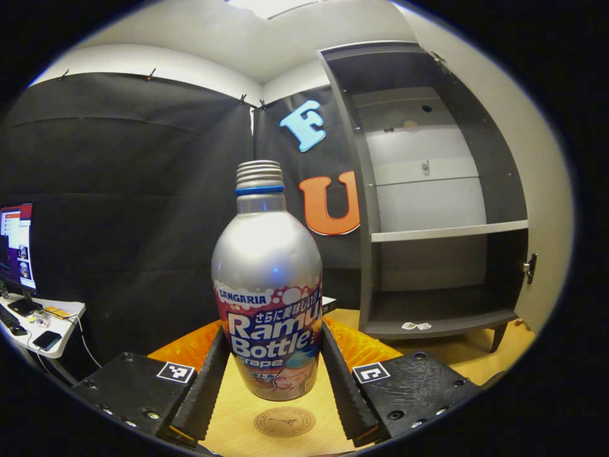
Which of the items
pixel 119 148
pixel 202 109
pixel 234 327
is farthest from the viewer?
pixel 202 109

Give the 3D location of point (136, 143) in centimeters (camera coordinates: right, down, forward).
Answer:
(-69.3, -42.0, 55.9)

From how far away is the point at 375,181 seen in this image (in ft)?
1.922

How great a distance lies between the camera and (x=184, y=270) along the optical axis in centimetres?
73.5

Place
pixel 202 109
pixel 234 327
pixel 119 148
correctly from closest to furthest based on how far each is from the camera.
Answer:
pixel 234 327 < pixel 119 148 < pixel 202 109

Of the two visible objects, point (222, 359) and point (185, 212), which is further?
point (185, 212)

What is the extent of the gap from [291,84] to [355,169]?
1.735 m

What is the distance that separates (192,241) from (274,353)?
2.727ft

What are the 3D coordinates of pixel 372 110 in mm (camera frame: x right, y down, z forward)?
(255, -471, 582)

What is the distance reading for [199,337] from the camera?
0.305 ft

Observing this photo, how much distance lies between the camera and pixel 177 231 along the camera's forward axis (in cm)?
73.0

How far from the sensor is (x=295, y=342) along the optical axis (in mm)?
89

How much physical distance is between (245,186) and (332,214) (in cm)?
75.1

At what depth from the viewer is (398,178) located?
1.829ft

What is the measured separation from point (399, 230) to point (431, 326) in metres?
0.338

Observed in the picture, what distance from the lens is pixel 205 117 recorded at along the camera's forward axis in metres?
0.827

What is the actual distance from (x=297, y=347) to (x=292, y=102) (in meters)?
1.333

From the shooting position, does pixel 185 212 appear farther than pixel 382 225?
Yes

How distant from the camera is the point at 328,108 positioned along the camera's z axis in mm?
912

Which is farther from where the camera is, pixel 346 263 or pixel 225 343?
pixel 346 263

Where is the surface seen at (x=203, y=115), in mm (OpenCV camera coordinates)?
(-510, -690, 820)

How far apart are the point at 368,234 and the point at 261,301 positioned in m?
0.271

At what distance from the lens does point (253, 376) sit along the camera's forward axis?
91mm
